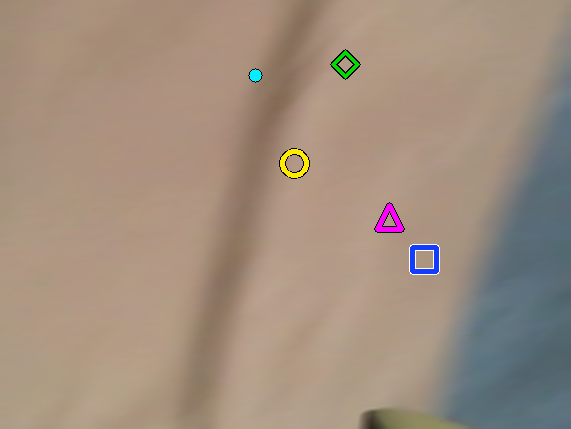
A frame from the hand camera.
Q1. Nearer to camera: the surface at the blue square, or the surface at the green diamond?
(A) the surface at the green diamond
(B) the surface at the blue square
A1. A

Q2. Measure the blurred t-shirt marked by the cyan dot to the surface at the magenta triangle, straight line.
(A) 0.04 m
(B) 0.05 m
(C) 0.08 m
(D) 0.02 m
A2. C

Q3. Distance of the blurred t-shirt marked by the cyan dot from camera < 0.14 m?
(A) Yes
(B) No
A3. B

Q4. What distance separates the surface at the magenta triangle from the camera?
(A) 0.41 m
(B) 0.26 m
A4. B

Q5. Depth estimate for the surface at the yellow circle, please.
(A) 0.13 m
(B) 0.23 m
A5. B

